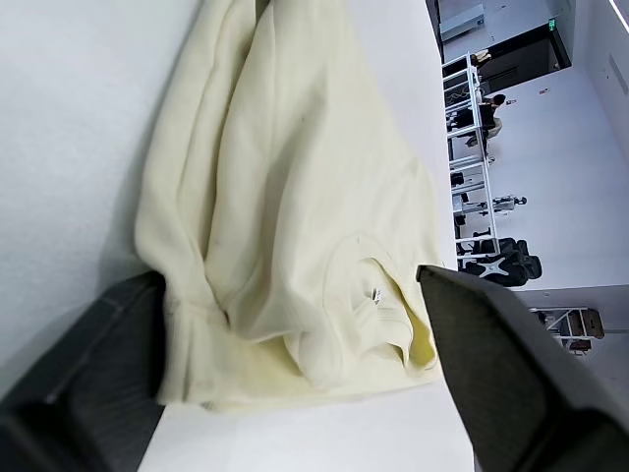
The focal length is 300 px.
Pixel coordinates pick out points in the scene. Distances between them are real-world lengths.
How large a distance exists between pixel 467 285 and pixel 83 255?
96mm

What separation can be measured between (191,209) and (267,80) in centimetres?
5.4

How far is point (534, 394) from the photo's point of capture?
0.182 ft

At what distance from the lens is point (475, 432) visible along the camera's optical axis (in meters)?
0.07

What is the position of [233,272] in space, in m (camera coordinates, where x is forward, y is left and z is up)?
(0.088, 0.024, -0.006)

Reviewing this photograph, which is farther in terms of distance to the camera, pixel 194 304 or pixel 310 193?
pixel 310 193

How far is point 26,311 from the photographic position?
65mm

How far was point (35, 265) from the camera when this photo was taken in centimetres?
6.7

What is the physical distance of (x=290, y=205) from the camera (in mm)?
96

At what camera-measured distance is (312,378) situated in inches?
3.88

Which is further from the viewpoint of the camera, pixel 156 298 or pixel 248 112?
pixel 248 112

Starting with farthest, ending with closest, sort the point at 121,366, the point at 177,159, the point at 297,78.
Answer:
1. the point at 297,78
2. the point at 177,159
3. the point at 121,366

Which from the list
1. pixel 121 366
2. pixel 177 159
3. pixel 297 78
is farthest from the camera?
pixel 297 78

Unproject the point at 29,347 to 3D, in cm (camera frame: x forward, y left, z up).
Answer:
(6.5, 6.2, -2.1)

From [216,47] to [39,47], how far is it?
5.0cm

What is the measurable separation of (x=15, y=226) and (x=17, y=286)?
0.01 m

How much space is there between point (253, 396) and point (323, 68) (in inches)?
5.43

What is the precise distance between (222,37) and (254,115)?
33mm

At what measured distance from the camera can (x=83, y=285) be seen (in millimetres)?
74

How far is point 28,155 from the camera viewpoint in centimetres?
6.7

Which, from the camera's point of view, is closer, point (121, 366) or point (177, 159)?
point (121, 366)

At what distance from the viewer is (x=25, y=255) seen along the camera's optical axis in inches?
2.59

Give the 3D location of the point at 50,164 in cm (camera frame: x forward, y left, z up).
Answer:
(7.1, 6.3, 2.1)
